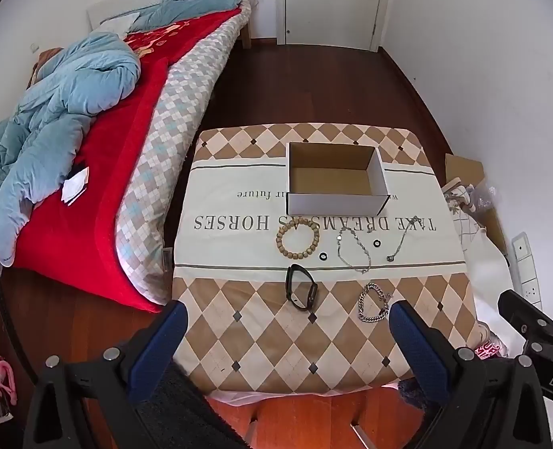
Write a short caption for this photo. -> Bracelets and other small accessories are laid out around an open box on a diamond-patterned tablecloth in a bedroom.
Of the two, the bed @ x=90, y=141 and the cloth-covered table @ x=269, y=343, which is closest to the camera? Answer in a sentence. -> Of the bed @ x=90, y=141 and the cloth-covered table @ x=269, y=343, the camera is closer to the cloth-covered table.
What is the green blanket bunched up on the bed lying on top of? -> The bunched-up blanket is light blue rather than green, and it's lying on a red cover.
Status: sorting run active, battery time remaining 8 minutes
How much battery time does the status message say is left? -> The status message says 8 minutes of battery time remain.
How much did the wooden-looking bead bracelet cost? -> Can't tell from the photo.
